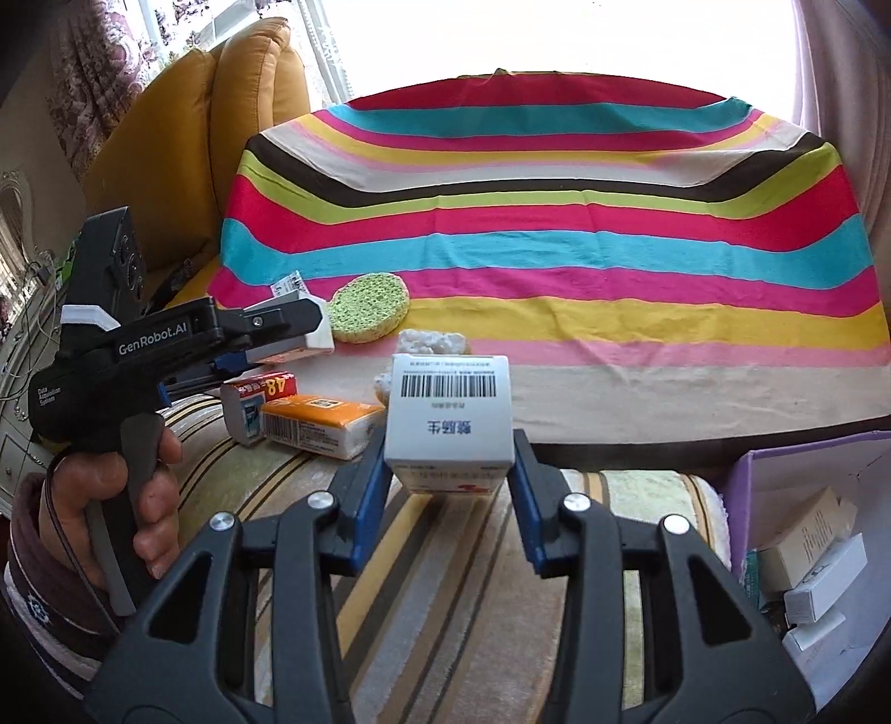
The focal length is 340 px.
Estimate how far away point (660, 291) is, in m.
0.26
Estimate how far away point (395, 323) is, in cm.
28.5
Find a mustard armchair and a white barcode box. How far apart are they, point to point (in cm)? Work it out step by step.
Mustard armchair: pixel (223, 112), depth: about 36.3 cm
White barcode box: pixel (450, 415), depth: about 10.2 cm
Difference across the image: about 54.4 cm
Depth difference = 36.3 - 10.2 = 26.1 cm
Total distance = sqrt(difference across the image^2 + depth difference^2) = sqrt(54.4^2 + 26.1^2) = 60.3 cm
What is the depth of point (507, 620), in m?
0.09
